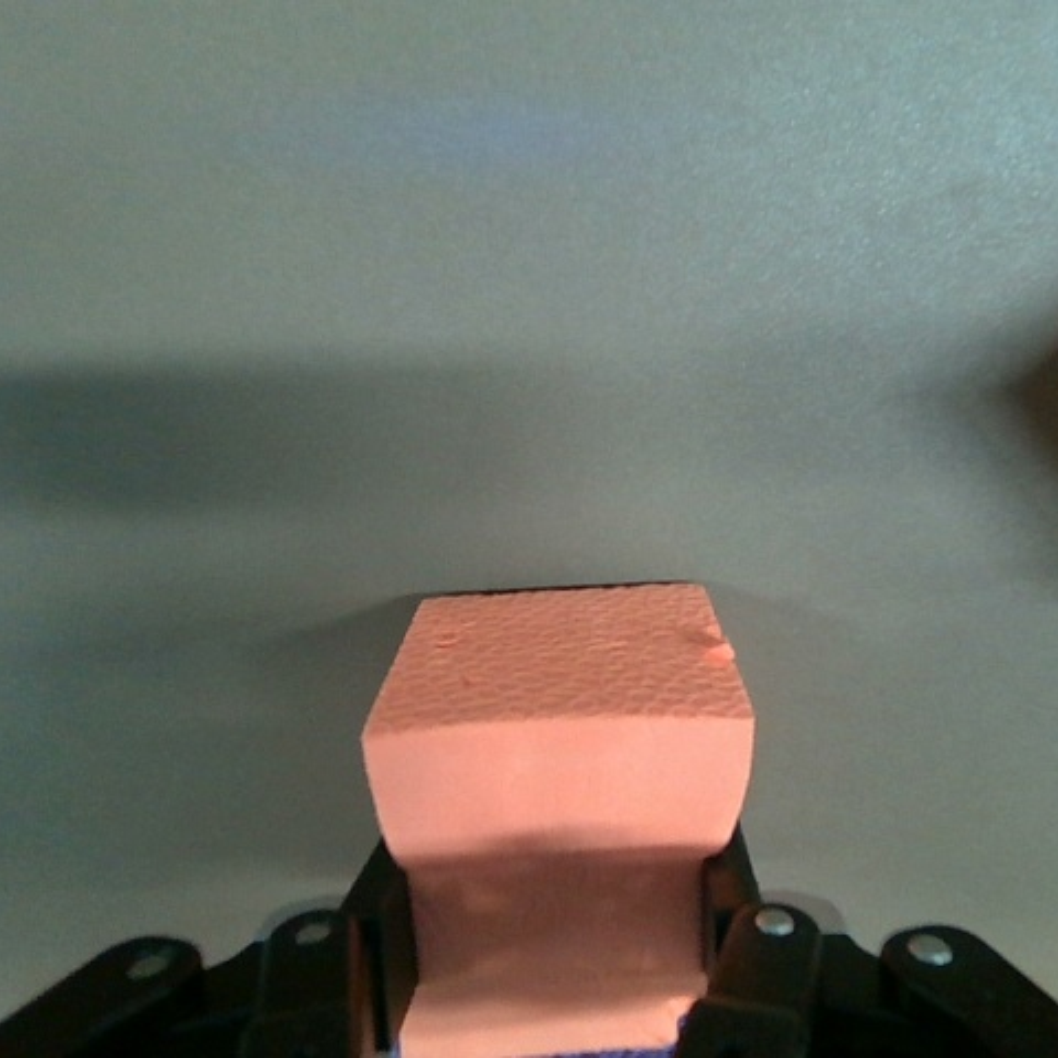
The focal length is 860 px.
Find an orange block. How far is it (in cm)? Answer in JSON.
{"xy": [560, 737], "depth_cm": 12.4}
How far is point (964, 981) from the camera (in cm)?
10.0
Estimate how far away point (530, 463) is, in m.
0.180
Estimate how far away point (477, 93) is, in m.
0.160
